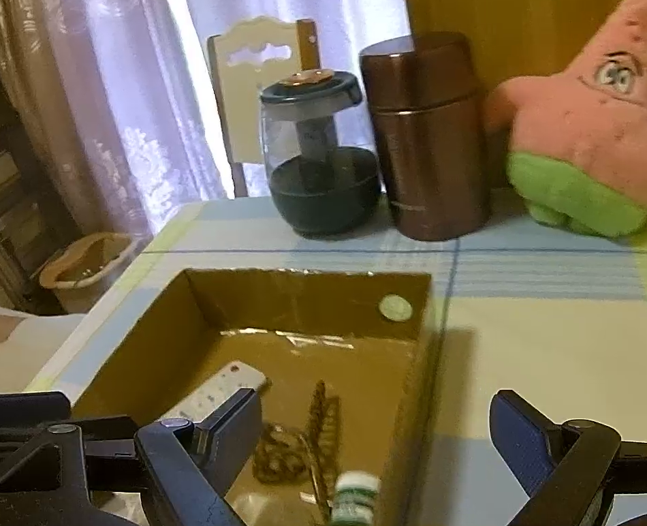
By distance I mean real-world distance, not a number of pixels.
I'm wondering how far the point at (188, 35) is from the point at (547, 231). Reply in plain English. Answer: Just about 1.339 m.
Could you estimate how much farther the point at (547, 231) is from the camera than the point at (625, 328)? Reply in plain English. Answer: The point at (547, 231) is farther by 0.130 m.
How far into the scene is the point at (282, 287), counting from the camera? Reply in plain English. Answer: Depth: 0.402 m.
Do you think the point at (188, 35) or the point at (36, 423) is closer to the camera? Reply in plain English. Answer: The point at (36, 423) is nearer.
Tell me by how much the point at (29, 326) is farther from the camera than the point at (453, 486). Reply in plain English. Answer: Roughly 0.792 m farther from the camera.
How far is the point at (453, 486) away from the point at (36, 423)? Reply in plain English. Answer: Close to 0.234 m.
